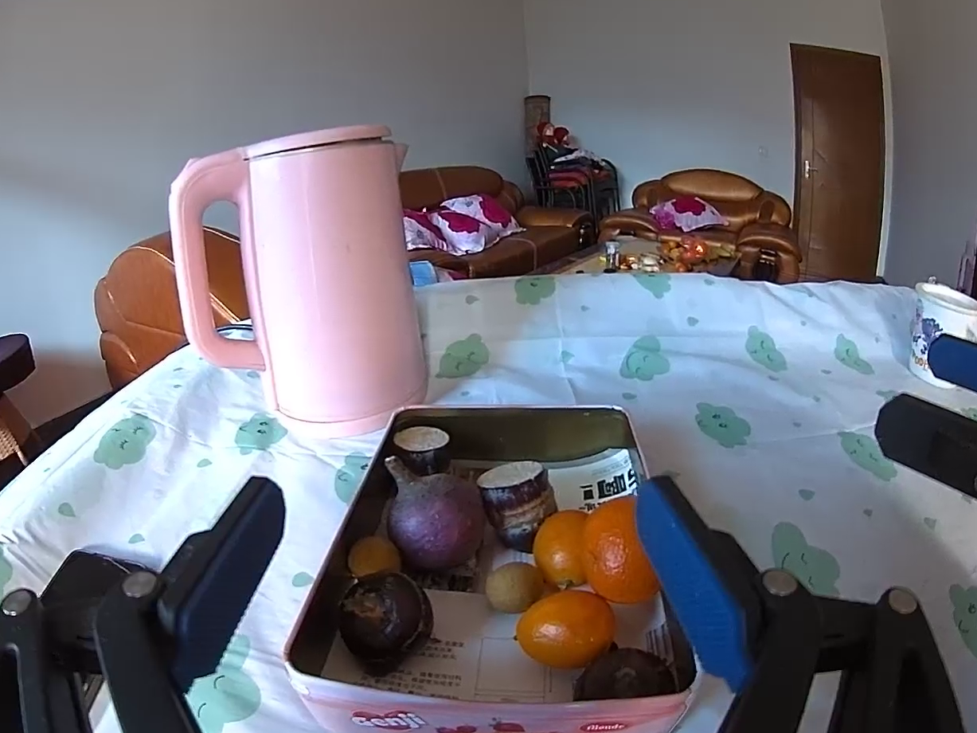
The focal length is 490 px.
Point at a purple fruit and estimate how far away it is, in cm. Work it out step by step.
Pixel: (438, 515)
Edge pixels: (389, 515), (483, 510)
Size in the image = √((483 - 389)² + (515 - 510)²) = 94 px
True size ≈ 4.6 cm
Distance = focal length × true size / size in the image = 490 × 4.6 / 94 = 24.0 cm
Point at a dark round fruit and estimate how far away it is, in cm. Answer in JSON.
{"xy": [384, 612], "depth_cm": 18.1}
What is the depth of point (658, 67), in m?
3.575
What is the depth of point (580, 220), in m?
3.524
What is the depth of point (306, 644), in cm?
16.0
